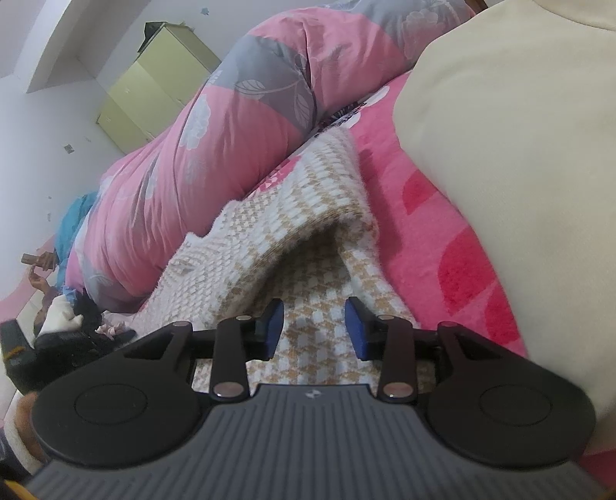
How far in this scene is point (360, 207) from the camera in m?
0.152

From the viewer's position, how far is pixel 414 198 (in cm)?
19.4

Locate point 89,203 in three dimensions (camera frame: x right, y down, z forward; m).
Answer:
(-0.944, -0.148, 0.952)

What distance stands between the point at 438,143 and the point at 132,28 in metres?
3.059

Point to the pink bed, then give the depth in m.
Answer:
(434, 245), 0.151 m

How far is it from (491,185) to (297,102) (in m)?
0.486

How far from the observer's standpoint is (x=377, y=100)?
0.445 m

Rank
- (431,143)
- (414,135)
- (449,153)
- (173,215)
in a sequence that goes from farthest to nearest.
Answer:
(173,215) → (414,135) → (431,143) → (449,153)

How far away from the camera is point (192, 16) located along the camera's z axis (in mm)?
1800

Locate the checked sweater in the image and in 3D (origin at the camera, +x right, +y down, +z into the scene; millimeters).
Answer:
[270,230], at (-22, -4, 160)

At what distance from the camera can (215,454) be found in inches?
1.45

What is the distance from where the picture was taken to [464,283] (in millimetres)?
120

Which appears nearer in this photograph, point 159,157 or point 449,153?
point 449,153

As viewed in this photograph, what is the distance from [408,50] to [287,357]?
57.0 centimetres

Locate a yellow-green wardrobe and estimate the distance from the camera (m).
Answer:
[154, 84], 1.744 m

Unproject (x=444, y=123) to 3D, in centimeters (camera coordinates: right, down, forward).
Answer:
(7.3, -6.2, 13.2)

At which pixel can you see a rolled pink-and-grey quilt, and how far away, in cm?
[238,127], 48.5 cm

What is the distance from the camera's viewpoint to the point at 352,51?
45.8 cm

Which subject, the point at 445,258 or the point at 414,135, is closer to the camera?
the point at 445,258

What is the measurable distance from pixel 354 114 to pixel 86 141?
7.917 feet

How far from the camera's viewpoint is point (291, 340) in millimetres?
134
